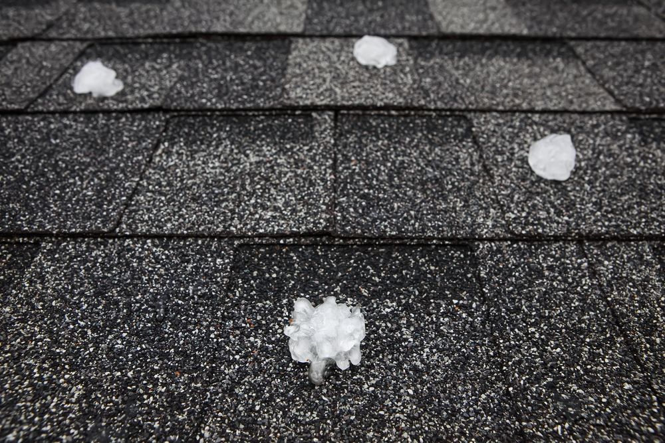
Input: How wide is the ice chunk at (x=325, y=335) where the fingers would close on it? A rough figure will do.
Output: roughly 4 cm
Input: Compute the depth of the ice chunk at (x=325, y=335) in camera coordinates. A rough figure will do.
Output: roughly 32 cm
